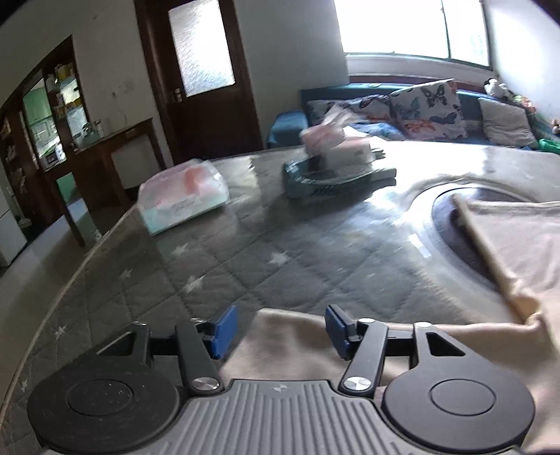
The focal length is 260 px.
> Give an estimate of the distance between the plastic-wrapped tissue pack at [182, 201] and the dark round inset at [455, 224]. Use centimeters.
35.0 cm
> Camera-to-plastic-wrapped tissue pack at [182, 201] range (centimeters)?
33.3 cm
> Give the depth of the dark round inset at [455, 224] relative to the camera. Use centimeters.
25.7 cm
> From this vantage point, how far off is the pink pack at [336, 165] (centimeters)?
37.9 cm
